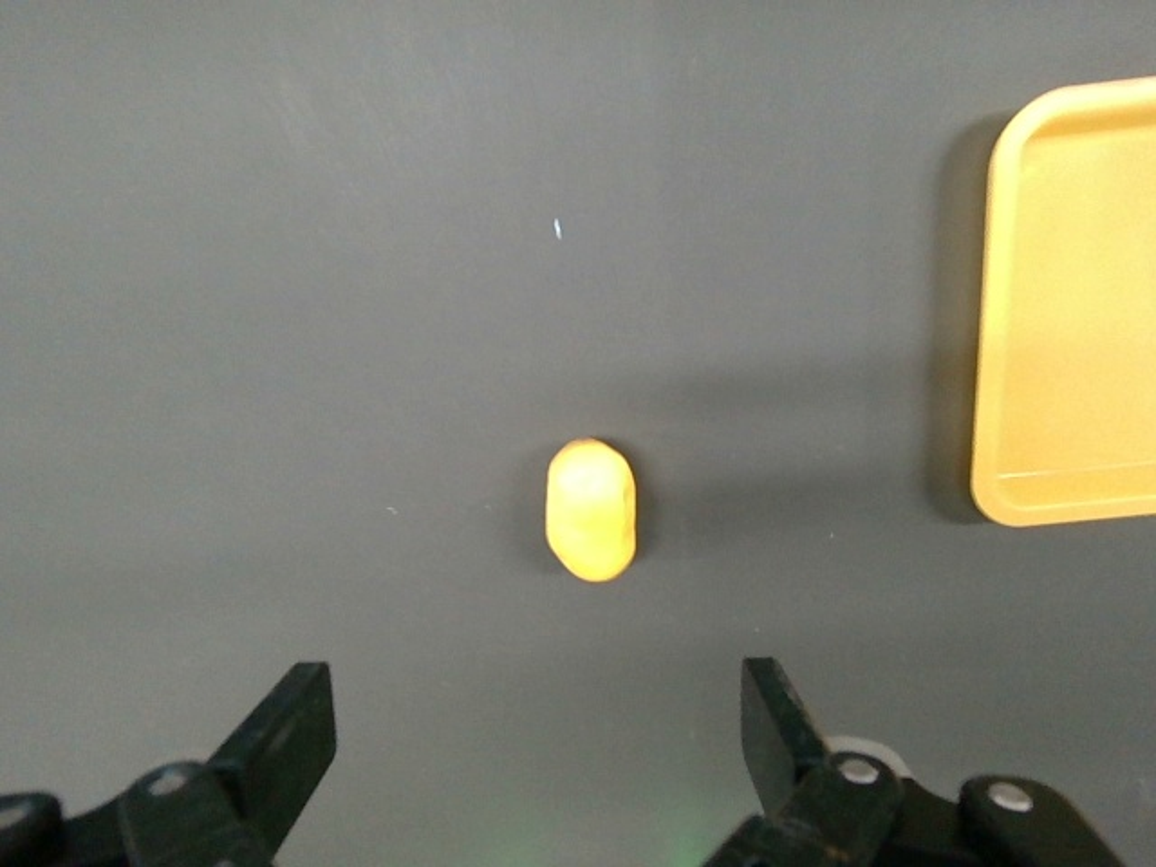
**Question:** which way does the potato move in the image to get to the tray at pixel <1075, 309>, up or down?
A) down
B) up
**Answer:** B) up

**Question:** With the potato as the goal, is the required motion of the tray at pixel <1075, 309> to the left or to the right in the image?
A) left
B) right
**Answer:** A) left

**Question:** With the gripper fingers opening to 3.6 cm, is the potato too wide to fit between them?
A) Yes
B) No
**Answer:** A) Yes

